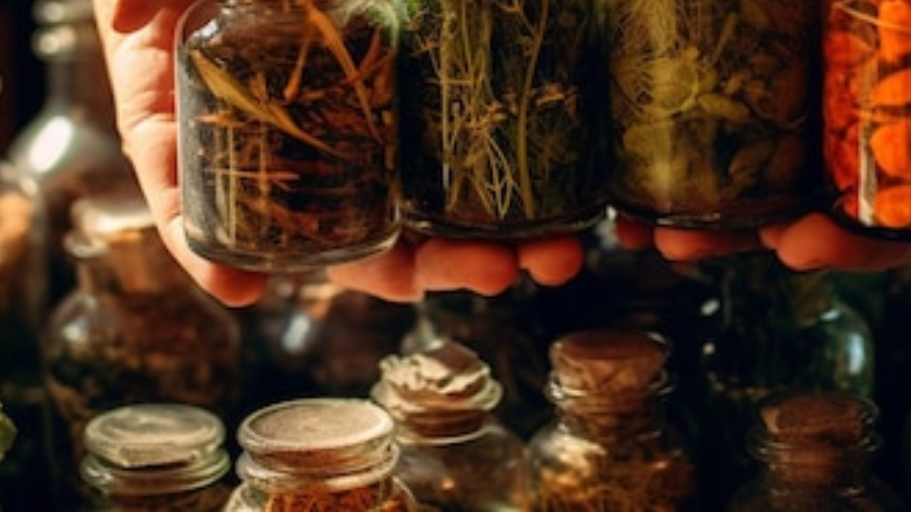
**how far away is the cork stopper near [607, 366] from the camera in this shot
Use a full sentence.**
In camera coordinates, the cork stopper near [607, 366] has a depth of 83.4 cm.

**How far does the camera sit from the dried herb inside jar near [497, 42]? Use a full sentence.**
The depth at the dried herb inside jar near [497, 42] is 82.6 cm.

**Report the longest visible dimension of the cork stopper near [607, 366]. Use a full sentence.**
Taking its longest dimension, the cork stopper near [607, 366] measures about 2.7 cm.

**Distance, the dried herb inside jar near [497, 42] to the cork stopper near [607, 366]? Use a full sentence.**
As the crow flies, the dried herb inside jar near [497, 42] to the cork stopper near [607, 366] is 8.1 cm.

